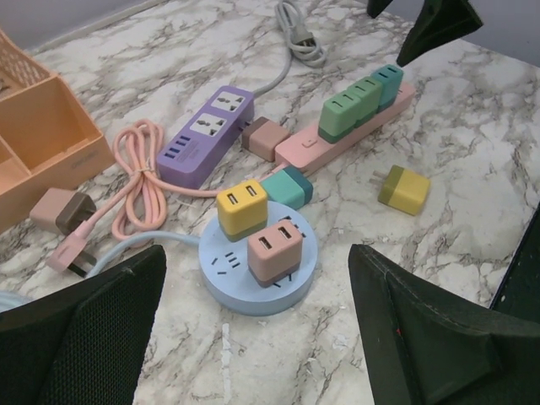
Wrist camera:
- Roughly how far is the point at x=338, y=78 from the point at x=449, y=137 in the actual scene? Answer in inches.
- 7.2 inches
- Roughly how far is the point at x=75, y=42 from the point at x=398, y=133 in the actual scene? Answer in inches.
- 21.0 inches
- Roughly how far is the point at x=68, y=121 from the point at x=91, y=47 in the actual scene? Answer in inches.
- 9.4 inches
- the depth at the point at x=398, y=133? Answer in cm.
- 47.8 centimeters
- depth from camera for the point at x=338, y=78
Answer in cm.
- 55.4 centimeters
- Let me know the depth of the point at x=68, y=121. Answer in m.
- 0.426 meters
